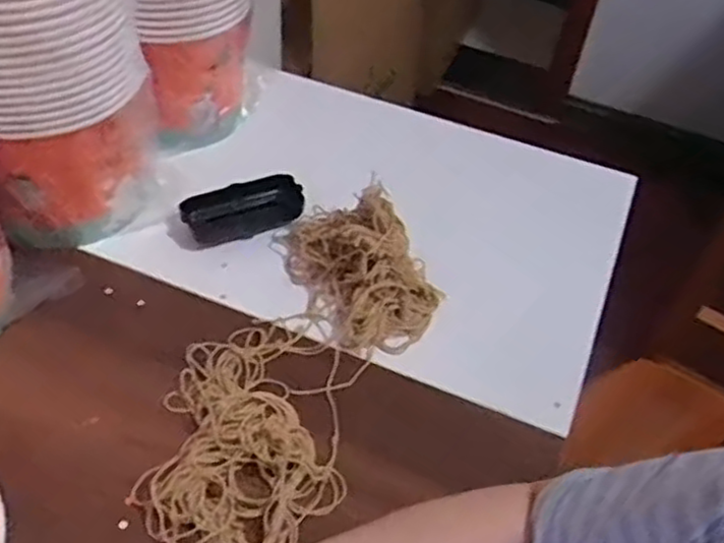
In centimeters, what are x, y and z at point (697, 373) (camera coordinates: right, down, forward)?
(48.1, 14.7, 105.3)

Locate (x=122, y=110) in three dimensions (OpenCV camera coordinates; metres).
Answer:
(-0.192, -0.129, 0.587)

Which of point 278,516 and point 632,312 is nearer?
point 278,516

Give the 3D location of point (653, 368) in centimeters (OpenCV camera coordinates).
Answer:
(42.7, 14.2, 107.6)

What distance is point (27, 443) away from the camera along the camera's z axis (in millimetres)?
513

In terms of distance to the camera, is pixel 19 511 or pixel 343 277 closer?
pixel 19 511

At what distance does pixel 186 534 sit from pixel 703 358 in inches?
32.20

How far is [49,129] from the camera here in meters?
0.54

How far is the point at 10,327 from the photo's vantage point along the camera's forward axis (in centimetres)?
58.0

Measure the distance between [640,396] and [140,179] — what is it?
0.81m

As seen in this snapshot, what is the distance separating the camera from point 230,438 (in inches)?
19.97

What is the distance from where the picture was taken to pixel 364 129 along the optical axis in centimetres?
91.7

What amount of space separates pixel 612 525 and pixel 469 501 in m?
0.10

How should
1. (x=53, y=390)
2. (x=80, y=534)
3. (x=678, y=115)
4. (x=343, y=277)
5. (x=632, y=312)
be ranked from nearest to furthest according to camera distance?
(x=80, y=534) < (x=53, y=390) < (x=343, y=277) < (x=632, y=312) < (x=678, y=115)

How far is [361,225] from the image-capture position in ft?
2.01

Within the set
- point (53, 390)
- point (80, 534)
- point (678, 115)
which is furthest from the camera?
point (678, 115)

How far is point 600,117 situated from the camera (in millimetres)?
2359

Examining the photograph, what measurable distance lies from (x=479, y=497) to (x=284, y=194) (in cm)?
34.7

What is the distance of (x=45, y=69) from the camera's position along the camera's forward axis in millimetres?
517

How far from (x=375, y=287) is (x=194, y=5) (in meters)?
0.29

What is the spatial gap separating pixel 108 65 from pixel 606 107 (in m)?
2.06

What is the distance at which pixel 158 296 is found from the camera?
62.1 centimetres
